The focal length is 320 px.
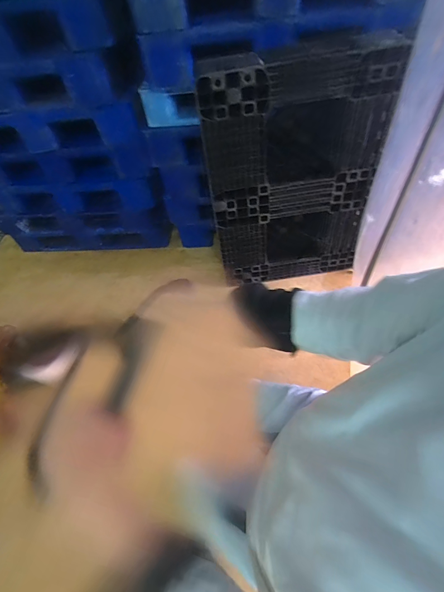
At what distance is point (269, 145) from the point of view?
50.16 inches

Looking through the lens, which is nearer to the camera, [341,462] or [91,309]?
[341,462]

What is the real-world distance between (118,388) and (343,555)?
132.6 cm

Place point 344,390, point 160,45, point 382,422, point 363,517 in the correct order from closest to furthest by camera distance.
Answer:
point 363,517 → point 382,422 → point 344,390 → point 160,45

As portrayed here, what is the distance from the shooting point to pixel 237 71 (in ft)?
3.222

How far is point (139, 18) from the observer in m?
1.104

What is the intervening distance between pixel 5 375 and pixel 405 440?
1.349 metres

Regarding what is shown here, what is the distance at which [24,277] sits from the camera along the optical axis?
183.0 cm

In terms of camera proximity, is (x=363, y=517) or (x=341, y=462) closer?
(x=363, y=517)

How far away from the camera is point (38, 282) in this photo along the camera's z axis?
1.800 metres

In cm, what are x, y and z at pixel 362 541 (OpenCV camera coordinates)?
(8.7, 15.2, 19.8)

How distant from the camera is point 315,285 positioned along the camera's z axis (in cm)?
179.6

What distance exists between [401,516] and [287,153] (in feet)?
4.498

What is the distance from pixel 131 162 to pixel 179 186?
26.1 centimetres

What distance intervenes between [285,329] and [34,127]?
1735mm

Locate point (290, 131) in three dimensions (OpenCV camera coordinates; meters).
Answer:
(0.263, -0.632, 1.234)

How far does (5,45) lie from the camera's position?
1315 millimetres

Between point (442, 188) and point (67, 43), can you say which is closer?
point (442, 188)

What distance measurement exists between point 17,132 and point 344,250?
1.753 metres

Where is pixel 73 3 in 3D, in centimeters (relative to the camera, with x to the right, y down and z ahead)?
(-53.5, -106.0, 116.0)

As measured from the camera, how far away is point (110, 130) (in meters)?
1.497

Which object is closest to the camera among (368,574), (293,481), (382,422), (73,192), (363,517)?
(368,574)

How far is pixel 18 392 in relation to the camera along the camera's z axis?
48.38 inches
